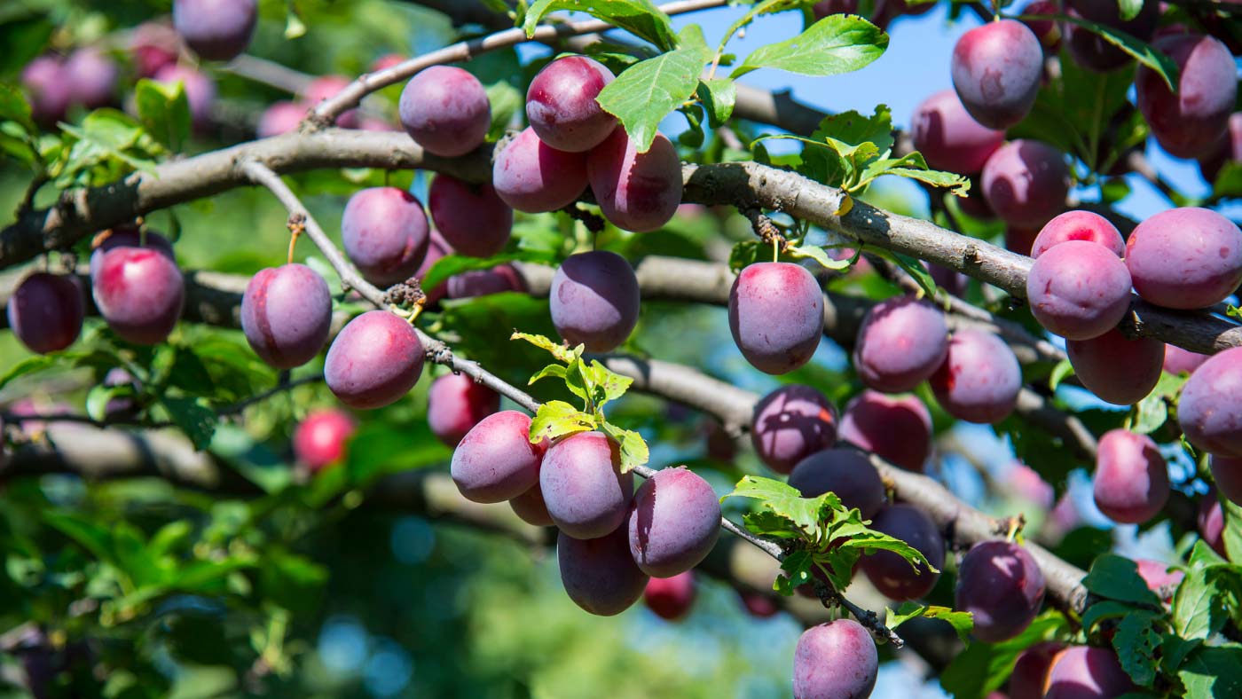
How wide must the gripper open to fit around the dark purple plum at (776, 316)? Reply in plain English.
I'd put it at 3.4cm.
Okay, and how long is the green leaf at (822, 49)? Reply in plain English.
About 6.1cm.
Please report the distance between the lens and the green leaf at (822, 49). Reply in plain English.
It's roughly 59.6cm from the lens.
